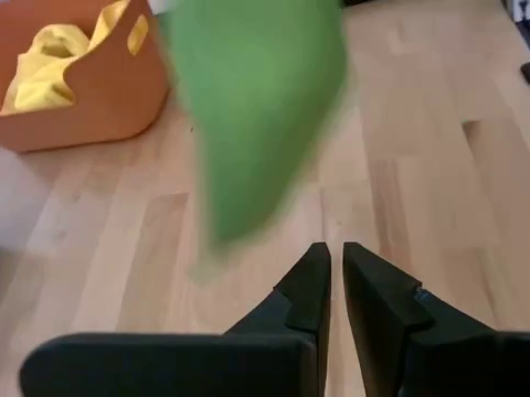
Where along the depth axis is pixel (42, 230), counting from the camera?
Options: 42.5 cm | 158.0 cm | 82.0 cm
42.5 cm

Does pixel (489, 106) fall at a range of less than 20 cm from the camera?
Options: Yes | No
No

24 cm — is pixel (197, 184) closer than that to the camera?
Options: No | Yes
No

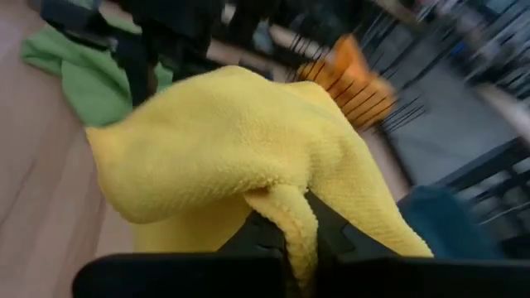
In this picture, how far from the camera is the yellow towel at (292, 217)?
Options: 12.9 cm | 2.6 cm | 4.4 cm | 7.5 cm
7.5 cm

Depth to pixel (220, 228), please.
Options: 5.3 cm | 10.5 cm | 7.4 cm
10.5 cm

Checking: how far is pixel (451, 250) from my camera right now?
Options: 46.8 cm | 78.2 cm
46.8 cm

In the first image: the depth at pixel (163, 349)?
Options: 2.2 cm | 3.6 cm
3.6 cm

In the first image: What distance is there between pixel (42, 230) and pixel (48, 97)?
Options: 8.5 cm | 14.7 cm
14.7 cm

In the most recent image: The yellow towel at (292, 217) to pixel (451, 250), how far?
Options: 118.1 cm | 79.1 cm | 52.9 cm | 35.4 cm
52.9 cm

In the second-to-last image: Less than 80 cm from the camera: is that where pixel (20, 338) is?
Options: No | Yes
Yes

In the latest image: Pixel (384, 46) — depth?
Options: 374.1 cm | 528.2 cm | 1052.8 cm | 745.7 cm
374.1 cm

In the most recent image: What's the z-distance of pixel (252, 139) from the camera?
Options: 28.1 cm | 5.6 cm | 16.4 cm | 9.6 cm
9.6 cm

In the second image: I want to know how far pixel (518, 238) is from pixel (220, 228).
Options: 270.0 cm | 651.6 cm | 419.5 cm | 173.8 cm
270.0 cm

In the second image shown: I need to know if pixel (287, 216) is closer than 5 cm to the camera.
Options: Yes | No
No

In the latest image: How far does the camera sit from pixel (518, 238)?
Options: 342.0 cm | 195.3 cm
195.3 cm

